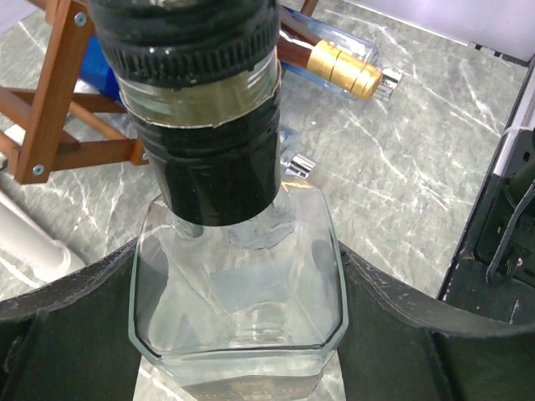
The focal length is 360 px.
Input: width of the gold cap at (338,67)? Report lengths in centimeters.
Output: 2.6 centimetres, roughly.
Input: How far off is the gold cap at (338,67) from the wine bottle at (316,45)? Report lengths in centimeters.
Output: ~2.8 centimetres
Input: What is the maximum extent of the gold cap at (338,67)? Report lengths in centimeters.
Output: Somewhere around 6.4 centimetres.
